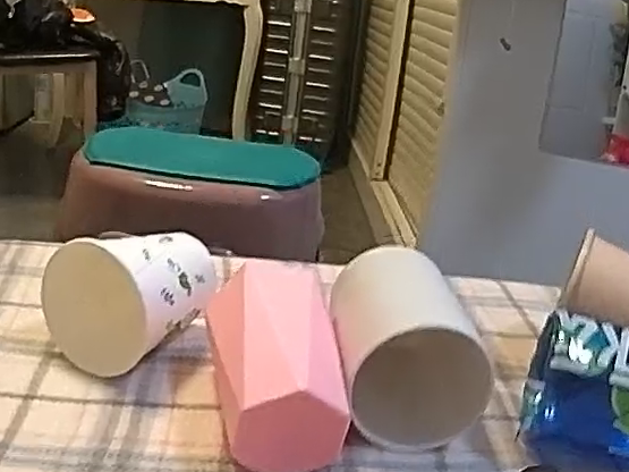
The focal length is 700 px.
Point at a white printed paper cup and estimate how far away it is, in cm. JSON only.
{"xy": [126, 300], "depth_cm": 33.6}
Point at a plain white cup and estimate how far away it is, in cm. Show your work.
Pixel: (409, 362)
Opposite edges: (343, 360), (477, 332)
Size in the image = √((477 - 343)² + (360 - 332)²) = 137 px
True size ≈ 6.2 cm
Depth = focal length × true size / size in the image = 700 × 6.2 / 137 = 31.7 cm
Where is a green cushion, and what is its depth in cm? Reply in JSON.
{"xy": [201, 159], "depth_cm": 87.8}
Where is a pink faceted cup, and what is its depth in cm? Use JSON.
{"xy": [275, 379], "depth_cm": 28.3}
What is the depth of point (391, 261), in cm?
35.9
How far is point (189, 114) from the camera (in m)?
2.03
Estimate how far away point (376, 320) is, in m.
0.31
